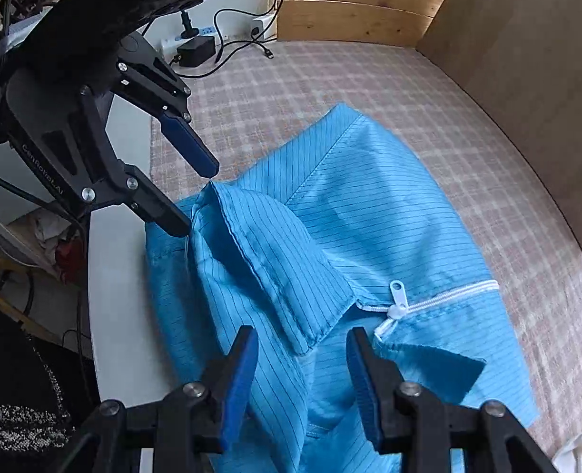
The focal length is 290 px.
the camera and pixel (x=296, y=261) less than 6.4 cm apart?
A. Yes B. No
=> B
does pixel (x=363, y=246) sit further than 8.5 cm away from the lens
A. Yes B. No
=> A
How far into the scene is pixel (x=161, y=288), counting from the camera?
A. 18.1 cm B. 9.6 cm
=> A
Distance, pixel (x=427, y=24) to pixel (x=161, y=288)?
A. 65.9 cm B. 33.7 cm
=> A
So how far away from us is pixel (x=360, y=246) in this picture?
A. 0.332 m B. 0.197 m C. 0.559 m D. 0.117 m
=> B
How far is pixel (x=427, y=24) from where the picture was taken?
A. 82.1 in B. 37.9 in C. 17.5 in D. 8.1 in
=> C
